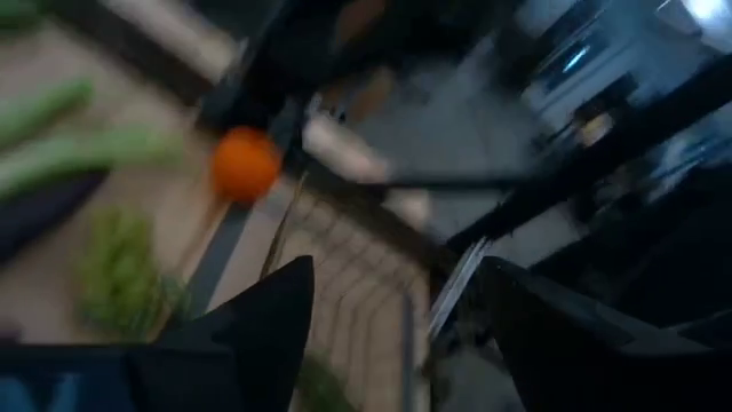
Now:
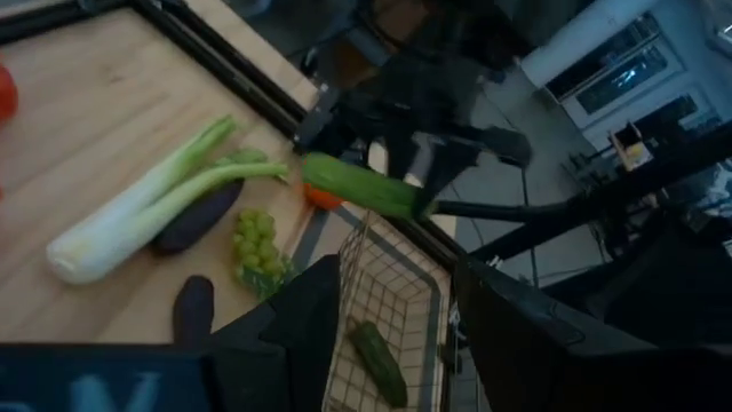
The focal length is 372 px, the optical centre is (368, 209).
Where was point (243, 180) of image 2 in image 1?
[106, 169]
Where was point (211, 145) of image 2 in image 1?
[40, 119]
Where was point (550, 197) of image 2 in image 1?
hidden
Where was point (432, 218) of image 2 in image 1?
[395, 206]
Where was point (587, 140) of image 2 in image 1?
[546, 120]
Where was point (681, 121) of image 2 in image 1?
[628, 97]
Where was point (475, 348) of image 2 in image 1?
on the gripper
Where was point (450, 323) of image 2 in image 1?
[428, 337]
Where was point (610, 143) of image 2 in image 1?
[568, 122]
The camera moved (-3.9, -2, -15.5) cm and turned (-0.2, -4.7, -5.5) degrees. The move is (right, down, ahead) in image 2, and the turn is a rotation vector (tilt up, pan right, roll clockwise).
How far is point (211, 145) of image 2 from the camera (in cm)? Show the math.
Match in image 1: (40, 119)
Lens distortion: small
Corrected for the turn = (40, 119) rotated by (0.2, 4.7, 5.5) degrees = (100, 96)
Parallax in x = 100 − 211 = -111 px
Pixels from centre = 100 − 368 = -268 px
Depth = (focal length × move right − pixels from centre × move ahead) / parallax = (372 × (-3.9) − (-268) × (-15.5)) / (-111) = (-1450.8 − 4154) / (-111) = -5604.8 / (-111) = 50.5 cm
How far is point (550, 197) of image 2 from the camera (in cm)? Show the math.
Match in image 1: hidden, so can't triangulate
Depth ≈ 426.3 cm
